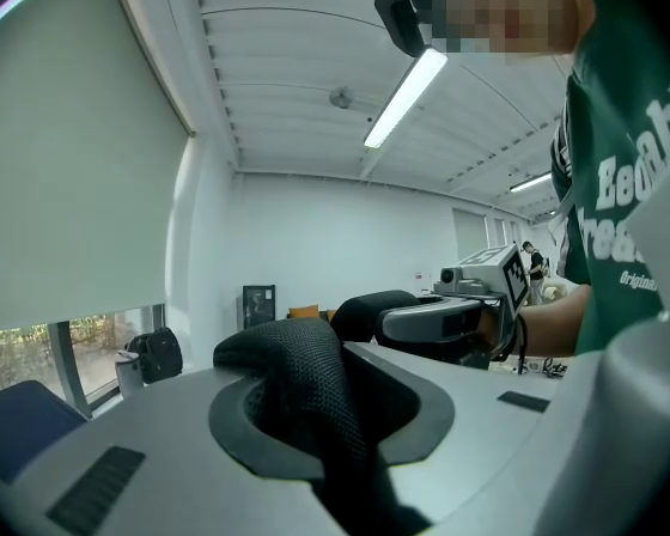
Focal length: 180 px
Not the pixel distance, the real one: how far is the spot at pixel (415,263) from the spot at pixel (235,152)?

It comes to 11.8 feet.

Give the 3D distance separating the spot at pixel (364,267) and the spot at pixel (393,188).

Close to 5.6 feet.

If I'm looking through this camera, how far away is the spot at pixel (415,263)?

I'd say 10.9 feet.

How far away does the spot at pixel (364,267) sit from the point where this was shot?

The spot at pixel (364,267) sits about 10.0 feet away.

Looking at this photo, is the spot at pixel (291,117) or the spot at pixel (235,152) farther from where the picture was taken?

The spot at pixel (235,152) sits farther back.

